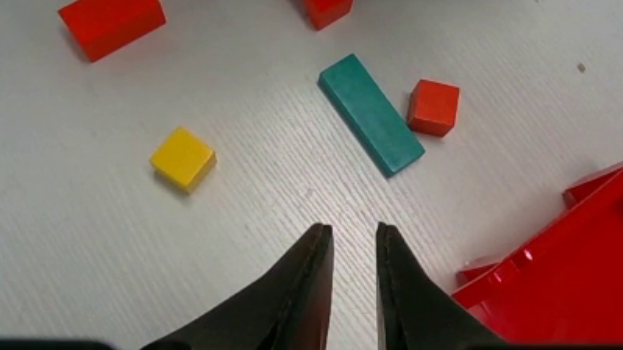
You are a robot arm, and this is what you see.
Operator: Suppose the gripper picks items starting from the bottom of the frame and working up. Which of the orange cube seen at (433, 99) or the yellow cube seen at (183, 158) does it pick second?
Robot: the orange cube
Operator: Which would be the incorrect pick if the instruction was 'take the one on the left in this view', the orange cube seen at (433, 99) or the yellow cube seen at (183, 158)?
Robot: the orange cube
Operator: Cutting away the image from the bottom up, is the orange cube seen at (433, 99) gone before the yellow cube seen at (183, 158)?
Robot: no
Operator: With pixel columns counted from the left edge, is the centre column minus the orange cube seen at (433, 99)'s column negative or positive?
Robot: negative
